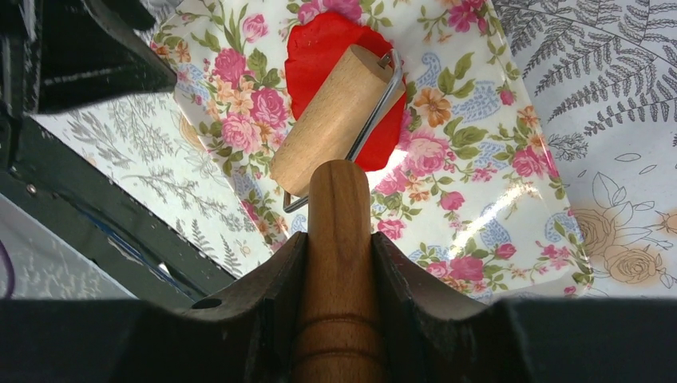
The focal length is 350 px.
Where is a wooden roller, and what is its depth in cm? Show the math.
Pixel: (325, 131)
Endpoints: (286, 190), (377, 57)
Span in the image = √((377 - 286)² + (190 - 57)²) = 161 px
Real span ≈ 9.7 cm
Depth = focal length · real span / span in the image = 350 · 9.7 / 161 = 21.1 cm
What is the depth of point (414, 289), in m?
0.083
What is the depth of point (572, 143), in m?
0.209
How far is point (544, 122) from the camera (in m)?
0.209
